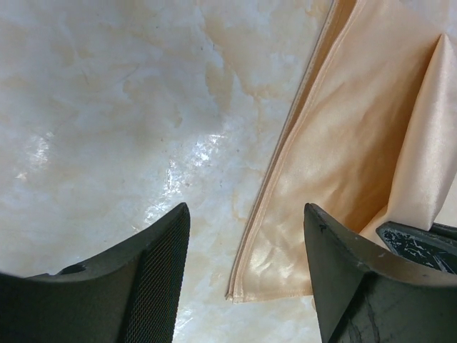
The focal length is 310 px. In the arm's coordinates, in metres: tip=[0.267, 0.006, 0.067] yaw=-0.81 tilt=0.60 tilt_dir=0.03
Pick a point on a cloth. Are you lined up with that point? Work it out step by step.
Cloth: at (434, 142)
Where the gripper would land if lowered vertically: (211, 169)
Offset right in the image ≈ 0.135 m
Offset up in the image ≈ 0.014 m
Image right, in the arm's axes = (cos(yaw), sin(yaw)) = (cos(-0.81), sin(-0.81)) = (0.689, -0.724)
Image up, in the arm's axes = (-sin(yaw), cos(yaw)) = (0.724, 0.689)
Move = offset right × image right + offset up × image up = 0.135 × (0.689, -0.724) + 0.014 × (0.724, 0.689) = (0.103, -0.088) m
Goal = tip + move = (0.267, 0.006) + (0.103, -0.088) = (0.370, -0.082) m
Length of the move = √(0.103² + (-0.088)²) = 0.135 m
Lined up (within 0.02 m)? 0.135 ≥ 0.02, so no
